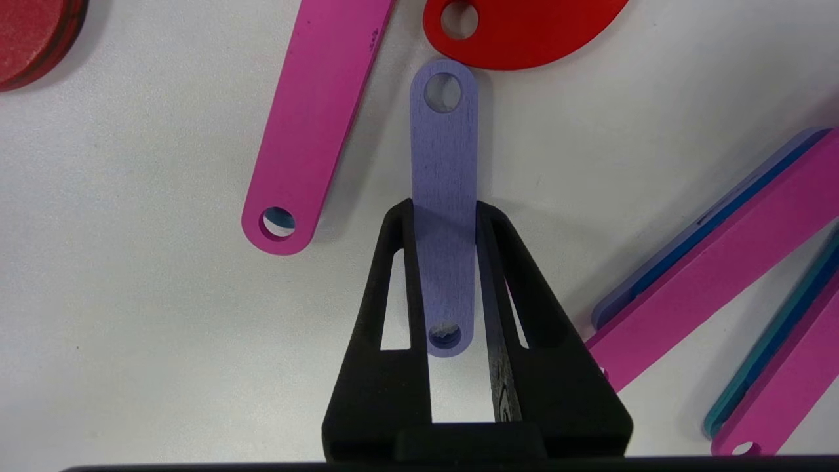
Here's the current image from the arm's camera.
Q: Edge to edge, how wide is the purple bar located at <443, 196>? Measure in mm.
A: ~17 millimeters
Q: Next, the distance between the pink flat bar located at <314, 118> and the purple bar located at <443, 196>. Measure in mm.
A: ~39 millimeters
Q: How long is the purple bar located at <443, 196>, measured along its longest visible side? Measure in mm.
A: ~85 millimeters
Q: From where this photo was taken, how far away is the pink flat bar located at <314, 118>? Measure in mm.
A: ~106 millimeters
